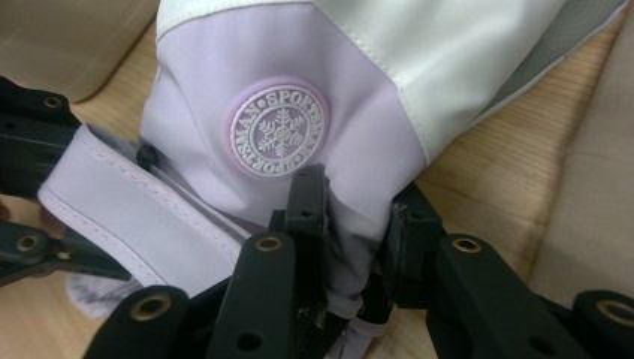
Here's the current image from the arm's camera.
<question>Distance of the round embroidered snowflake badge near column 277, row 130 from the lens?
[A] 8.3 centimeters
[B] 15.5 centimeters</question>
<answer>[A] 8.3 centimeters</answer>
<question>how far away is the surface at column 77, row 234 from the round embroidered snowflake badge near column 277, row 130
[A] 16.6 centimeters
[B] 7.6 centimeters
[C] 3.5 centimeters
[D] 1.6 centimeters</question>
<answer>[B] 7.6 centimeters</answer>
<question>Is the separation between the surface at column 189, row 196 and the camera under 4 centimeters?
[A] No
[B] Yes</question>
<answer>[A] No</answer>
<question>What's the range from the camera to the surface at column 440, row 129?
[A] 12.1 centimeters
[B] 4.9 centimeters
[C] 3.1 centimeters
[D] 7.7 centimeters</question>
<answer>[D] 7.7 centimeters</answer>
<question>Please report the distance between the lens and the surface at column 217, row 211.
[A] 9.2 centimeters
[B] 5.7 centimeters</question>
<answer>[A] 9.2 centimeters</answer>
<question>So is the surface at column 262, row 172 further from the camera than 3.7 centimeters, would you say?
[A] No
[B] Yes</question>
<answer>[B] Yes</answer>
